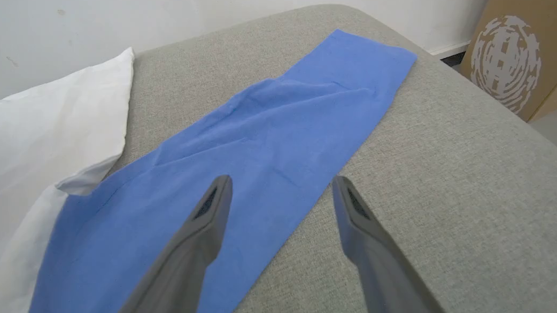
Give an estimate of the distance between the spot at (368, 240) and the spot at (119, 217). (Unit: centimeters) 16.6 centimetres
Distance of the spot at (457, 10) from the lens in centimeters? 66.0 centimetres
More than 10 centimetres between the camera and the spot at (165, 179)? yes
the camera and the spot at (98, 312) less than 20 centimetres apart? yes
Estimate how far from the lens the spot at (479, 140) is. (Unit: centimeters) 19.8 centimetres
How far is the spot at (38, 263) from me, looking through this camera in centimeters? 15.7 centimetres
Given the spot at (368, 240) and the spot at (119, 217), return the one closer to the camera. the spot at (368, 240)
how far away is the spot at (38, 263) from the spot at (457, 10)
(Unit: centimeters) 91.5 centimetres
